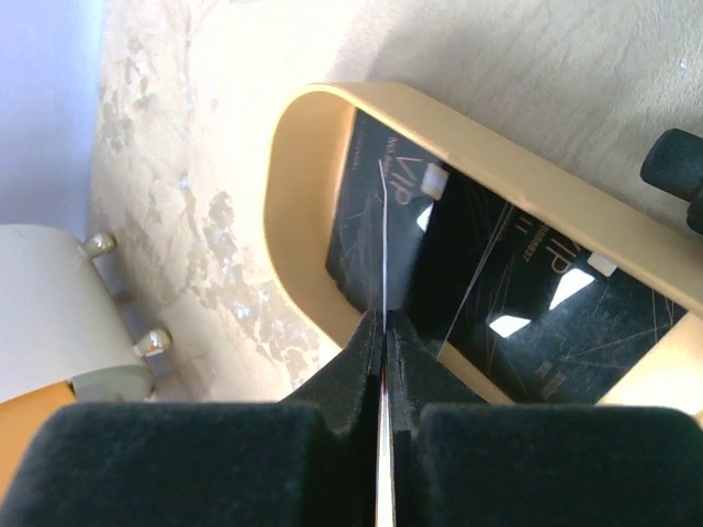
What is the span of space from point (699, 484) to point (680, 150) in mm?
104

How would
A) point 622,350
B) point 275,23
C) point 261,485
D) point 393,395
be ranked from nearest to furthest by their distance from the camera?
point 261,485, point 393,395, point 622,350, point 275,23

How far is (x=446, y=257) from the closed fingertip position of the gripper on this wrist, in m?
0.04

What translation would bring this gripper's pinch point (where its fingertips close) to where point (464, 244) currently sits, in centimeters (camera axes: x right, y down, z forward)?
(3.1, -2.5, 2.6)

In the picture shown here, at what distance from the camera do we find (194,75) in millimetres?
303

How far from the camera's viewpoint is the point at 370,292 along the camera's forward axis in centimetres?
20.7

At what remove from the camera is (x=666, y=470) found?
0.098 feet

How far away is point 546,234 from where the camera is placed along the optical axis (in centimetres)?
15.7

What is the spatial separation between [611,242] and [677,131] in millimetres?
32

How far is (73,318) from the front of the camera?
17.61 inches

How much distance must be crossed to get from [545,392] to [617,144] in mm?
94

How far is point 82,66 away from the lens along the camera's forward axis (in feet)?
1.42

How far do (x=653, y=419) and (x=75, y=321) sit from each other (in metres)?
0.49

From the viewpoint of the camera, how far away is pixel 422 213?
0.17 m

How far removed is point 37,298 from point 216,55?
295mm

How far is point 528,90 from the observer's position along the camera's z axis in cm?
15.4

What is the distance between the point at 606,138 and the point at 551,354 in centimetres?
7.7

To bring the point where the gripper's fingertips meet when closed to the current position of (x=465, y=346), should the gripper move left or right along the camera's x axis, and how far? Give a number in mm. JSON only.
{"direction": "right", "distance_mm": 38}

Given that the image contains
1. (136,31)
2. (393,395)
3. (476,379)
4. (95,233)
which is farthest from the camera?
(95,233)

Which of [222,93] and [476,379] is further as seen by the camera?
[222,93]

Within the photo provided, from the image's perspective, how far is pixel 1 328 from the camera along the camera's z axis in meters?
0.41

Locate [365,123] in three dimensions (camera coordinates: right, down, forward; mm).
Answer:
(6, -52, 178)

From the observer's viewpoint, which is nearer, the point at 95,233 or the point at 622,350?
the point at 622,350

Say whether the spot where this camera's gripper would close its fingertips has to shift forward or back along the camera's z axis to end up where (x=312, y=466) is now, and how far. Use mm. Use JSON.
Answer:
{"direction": "back", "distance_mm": 112}

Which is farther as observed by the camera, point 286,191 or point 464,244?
point 286,191

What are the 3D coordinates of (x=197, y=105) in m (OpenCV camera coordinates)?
(-0.097, -0.100, 0.313)

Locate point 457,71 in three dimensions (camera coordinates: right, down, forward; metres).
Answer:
(0.039, -0.070, 0.172)
